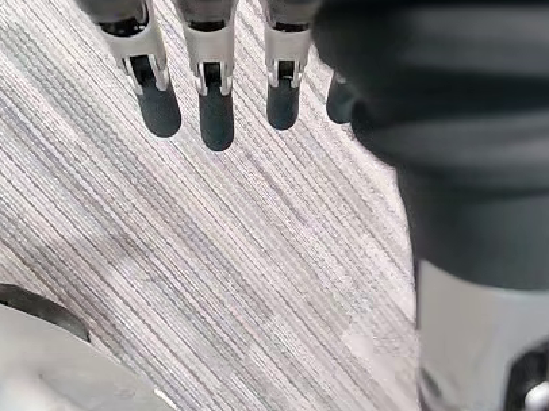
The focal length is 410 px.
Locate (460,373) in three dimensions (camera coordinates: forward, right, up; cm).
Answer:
(7.2, 3.1, -2.8)

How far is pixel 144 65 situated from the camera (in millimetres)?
129

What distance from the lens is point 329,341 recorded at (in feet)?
1.729

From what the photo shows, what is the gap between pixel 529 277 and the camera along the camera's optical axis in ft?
0.190

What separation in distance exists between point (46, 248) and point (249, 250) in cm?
22.1

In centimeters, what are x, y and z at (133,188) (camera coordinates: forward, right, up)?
(44.9, -15.8, 1.9)

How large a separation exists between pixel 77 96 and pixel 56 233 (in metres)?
0.150

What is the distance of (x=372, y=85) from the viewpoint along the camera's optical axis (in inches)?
2.10

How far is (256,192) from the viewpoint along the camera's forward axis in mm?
512

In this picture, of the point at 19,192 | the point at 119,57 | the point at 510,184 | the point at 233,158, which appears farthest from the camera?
the point at 233,158

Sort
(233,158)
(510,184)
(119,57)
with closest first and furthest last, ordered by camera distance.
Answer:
(510,184), (119,57), (233,158)

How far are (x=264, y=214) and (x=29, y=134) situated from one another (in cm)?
27.5

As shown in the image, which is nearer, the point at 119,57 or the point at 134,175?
the point at 119,57

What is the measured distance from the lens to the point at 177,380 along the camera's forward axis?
17.33 inches

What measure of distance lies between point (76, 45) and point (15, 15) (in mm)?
63

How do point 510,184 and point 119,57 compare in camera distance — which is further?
point 119,57

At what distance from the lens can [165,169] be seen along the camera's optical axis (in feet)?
1.533

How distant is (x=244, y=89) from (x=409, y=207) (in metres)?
0.491

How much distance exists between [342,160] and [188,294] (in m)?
0.280

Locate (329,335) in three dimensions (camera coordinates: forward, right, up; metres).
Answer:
(0.528, 0.069, -0.165)

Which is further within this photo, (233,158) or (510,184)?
(233,158)

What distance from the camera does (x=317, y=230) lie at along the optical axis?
0.541m

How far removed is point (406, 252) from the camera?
0.604 meters
